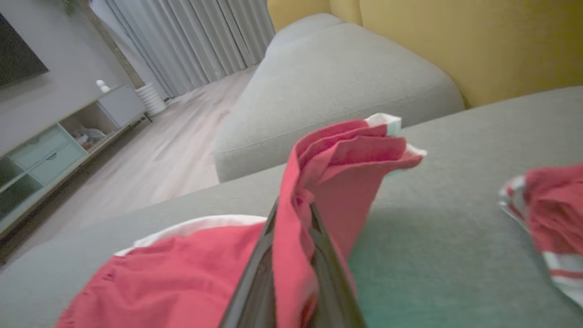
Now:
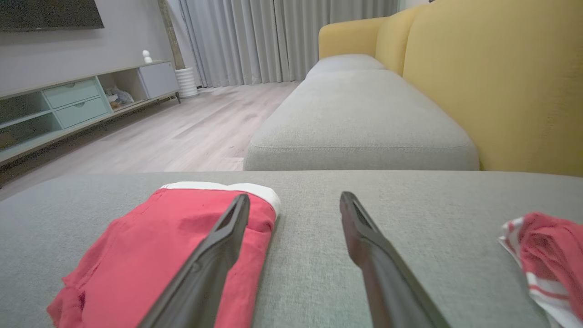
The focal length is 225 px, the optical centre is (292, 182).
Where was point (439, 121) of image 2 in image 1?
[408, 64]
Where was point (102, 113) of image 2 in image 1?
[77, 158]
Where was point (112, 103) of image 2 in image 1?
[84, 144]
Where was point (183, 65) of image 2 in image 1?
[142, 83]
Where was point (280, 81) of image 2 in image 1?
[245, 67]
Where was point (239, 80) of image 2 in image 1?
[204, 80]
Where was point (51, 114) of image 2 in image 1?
[27, 175]
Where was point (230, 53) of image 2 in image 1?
[185, 55]
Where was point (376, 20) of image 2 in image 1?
out of view
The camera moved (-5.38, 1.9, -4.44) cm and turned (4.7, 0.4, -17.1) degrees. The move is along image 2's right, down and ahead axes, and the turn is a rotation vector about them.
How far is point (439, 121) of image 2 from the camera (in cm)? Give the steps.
Same point in image 1: (408, 64)
Lens distortion: small
Corrected for the turn = (408, 64) rotated by (-4.7, -0.4, 17.1) degrees = (428, 124)
Shift in x = 428 - 439 = -11 px
Pixels from centre = 428 - 292 = 136 px
Depth = (focal length · move right - pixels from centre · move ahead) / shift = (225 · (-5.38) - 136 · (-4.44)) / (-11) = (-1210.5 - (-603.84)) / (-11) = -606.66 / (-11) = 55.2 cm
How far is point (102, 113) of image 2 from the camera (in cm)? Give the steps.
Same point in image 1: (77, 158)
Lens distortion: too large to triangulate
Estimated depth ≈ 183.8 cm
